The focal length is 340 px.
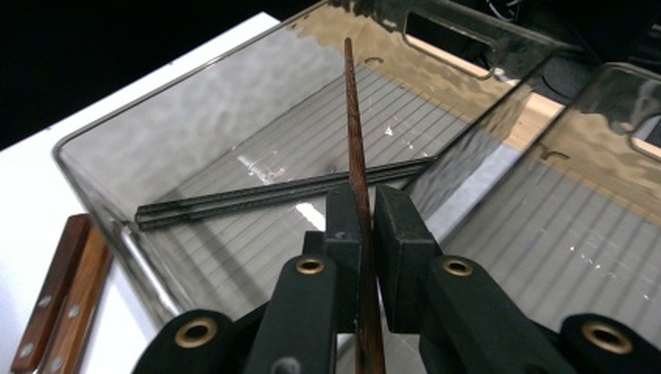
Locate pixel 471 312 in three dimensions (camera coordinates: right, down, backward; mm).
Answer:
(23, 21, -55)

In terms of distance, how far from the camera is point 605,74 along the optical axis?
0.196 meters

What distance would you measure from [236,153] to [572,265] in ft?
0.793

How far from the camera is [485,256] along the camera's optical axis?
8.18 inches

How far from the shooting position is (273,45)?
0.246 metres

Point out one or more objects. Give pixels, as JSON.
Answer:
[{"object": "chopstick", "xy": [354, 147]}]

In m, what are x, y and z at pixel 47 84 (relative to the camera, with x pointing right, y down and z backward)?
(-0.303, -0.109, -0.361)

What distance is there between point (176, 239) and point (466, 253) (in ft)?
0.621

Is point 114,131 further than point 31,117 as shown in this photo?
No

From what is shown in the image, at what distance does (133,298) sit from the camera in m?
0.209

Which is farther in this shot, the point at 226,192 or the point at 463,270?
the point at 226,192

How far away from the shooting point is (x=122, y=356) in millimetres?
190

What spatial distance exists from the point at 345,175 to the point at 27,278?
0.728 feet

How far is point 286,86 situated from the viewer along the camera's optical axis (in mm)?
277

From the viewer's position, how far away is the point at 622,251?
0.203 metres

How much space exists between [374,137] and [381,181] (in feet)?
0.138

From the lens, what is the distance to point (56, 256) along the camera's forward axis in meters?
0.216

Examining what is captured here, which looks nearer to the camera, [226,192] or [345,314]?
[345,314]
